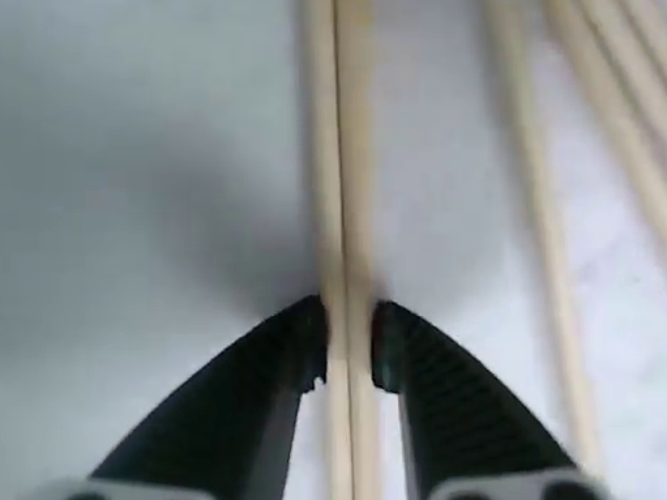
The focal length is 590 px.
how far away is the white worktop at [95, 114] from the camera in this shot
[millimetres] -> 128 mm, roughly.
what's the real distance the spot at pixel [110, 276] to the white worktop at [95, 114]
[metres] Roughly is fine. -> Roughly 0.04 m.
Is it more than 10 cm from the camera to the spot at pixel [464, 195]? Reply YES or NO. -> YES.
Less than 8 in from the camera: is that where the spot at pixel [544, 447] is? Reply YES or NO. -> YES.
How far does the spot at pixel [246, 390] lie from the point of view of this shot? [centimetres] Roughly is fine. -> It's roughly 10 cm from the lens.
